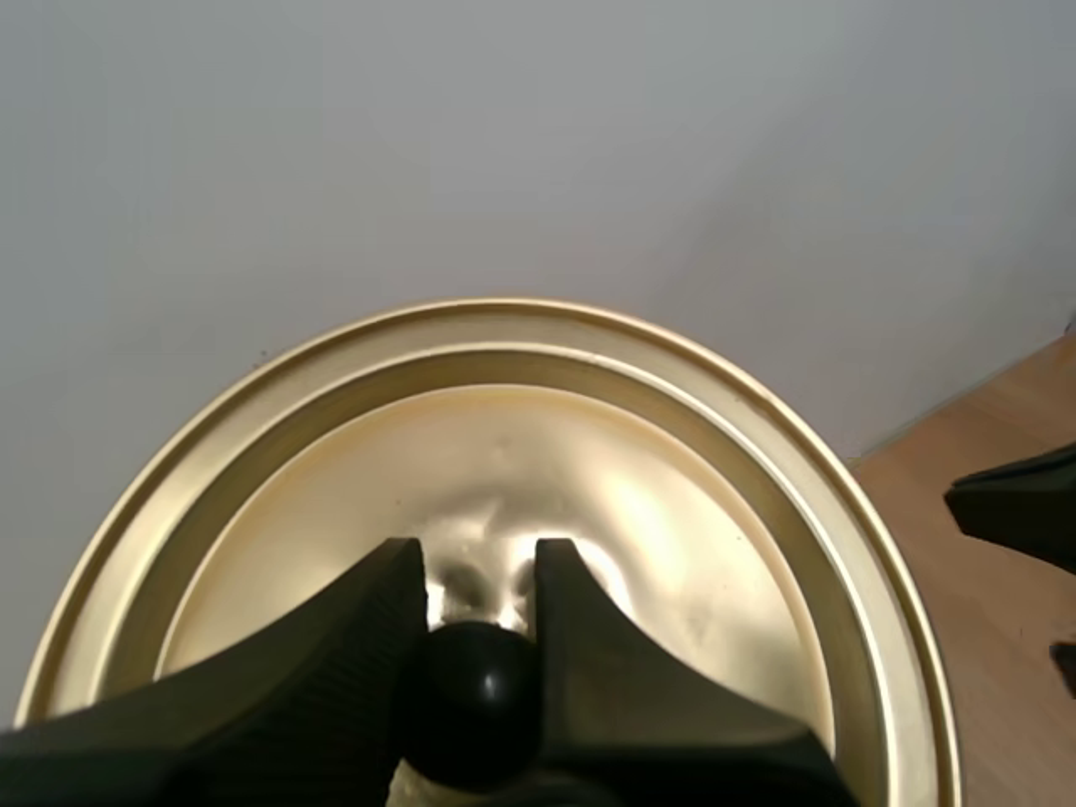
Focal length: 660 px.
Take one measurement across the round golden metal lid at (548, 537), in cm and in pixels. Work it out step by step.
Physical size ≈ 15.4 cm
Opposite edges: (123, 496), (906, 572)
Apparent size = √((906 − 123)² + (572 − 496)²) = 787 px
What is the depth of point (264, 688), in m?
0.068
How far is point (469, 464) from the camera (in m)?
0.146
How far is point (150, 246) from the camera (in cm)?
20.5
